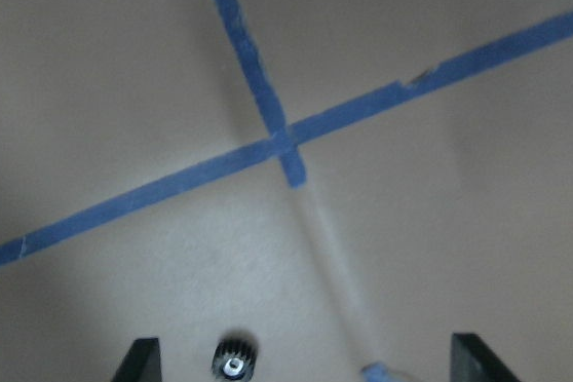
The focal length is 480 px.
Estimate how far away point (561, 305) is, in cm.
22.6
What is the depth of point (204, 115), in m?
0.211
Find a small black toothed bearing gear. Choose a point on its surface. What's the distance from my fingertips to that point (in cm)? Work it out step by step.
Where the fingertips would meet: pixel (302, 347), depth ~ 16.0 cm
Small black toothed bearing gear: pixel (234, 360), depth ~ 24.3 cm
Ahead = object depth - fingertip depth = 24.3 - 16.0 = 8.3 cm
Right of the fingertips ~ -2.8 cm
Down from the fingertips ~ 3.7 cm
Total distance = sqrt(ahead**2 + right**2 + down**2) = sqrt(8.3**2 + (-2.8)**2 + 3.7**2) = 9.5 cm
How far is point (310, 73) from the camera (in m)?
0.202
